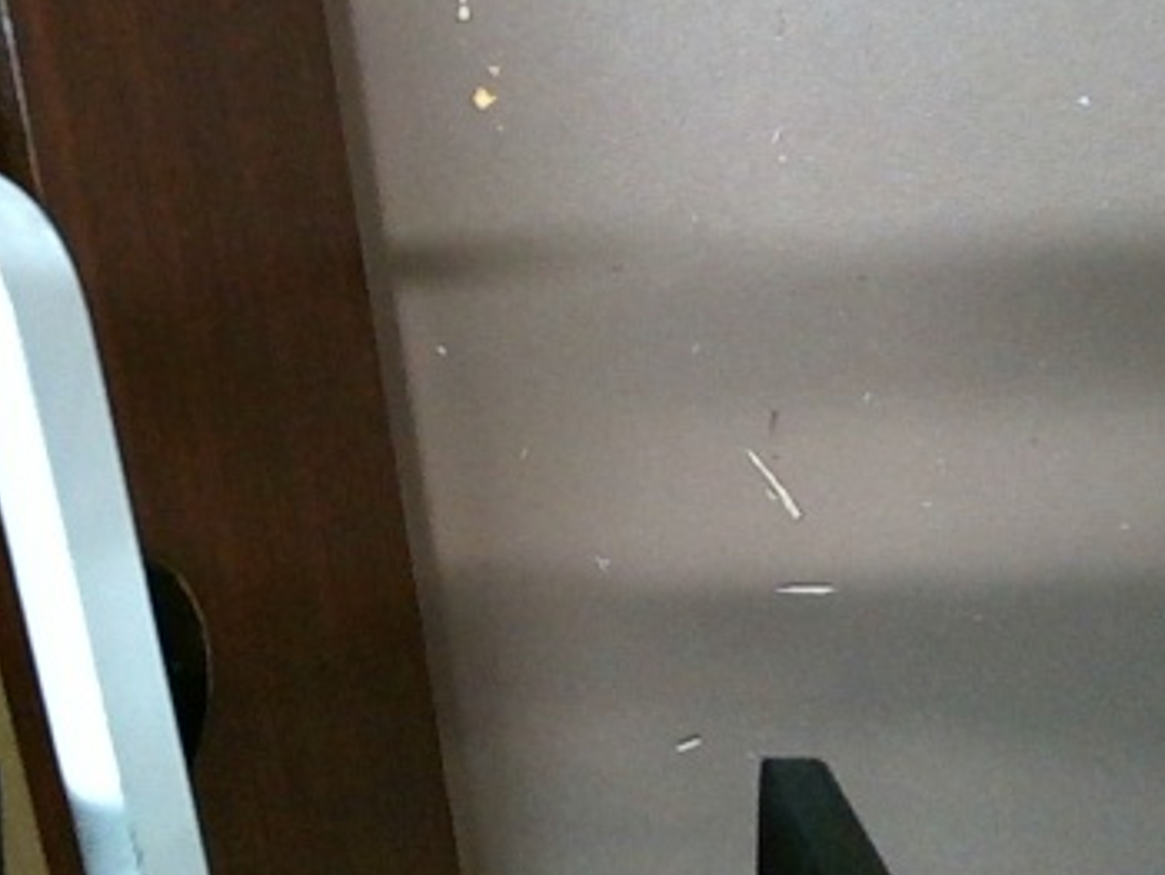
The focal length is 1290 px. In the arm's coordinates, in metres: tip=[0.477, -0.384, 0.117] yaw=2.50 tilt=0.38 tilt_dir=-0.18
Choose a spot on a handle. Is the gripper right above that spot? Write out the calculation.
Handle: at (74, 593)
Going straight down, the gripper lands at: (614, 445)
Error right in the picture ≈ -0.022 m
Error up in the picture ≈ 0.038 m (measured in the arm's xy plane; from this camera angle, the point appears below the landing spot)
Picture right, in the arm's axes = (cos(yaw), sin(yaw)) = (cos(2.50), sin(2.50)) = (-0.801, 0.598)
Picture up, in the arm's axes = (-sin(yaw), cos(yaw)) = (-0.598, -0.801)
Move = error right · picture right + error up · picture up = -0.022 · (-0.801, 0.598) + 0.038 · (-0.598, -0.801) = (-0.005, -0.044) m
New position = tip + move = (0.477, -0.384) + (-0.005, -0.044) = (0.472, -0.428) m
Distance to move = √((-0.005)² + (-0.044)²) = 0.044 m
Lined up (within 0.02 m)? 0.044 ≥ 0.02, so no
